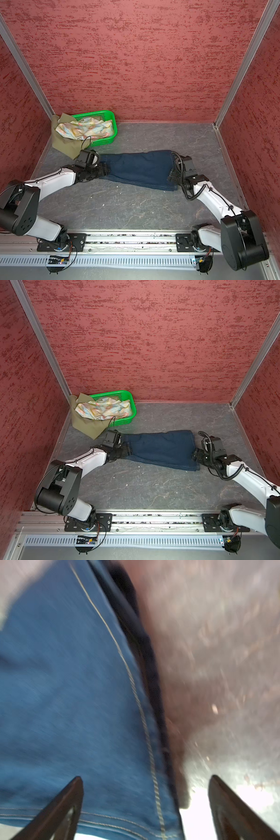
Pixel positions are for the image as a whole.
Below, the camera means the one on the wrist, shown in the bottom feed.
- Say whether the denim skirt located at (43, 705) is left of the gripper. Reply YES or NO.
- YES
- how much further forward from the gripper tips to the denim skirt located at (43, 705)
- Approximately 7.6 cm.
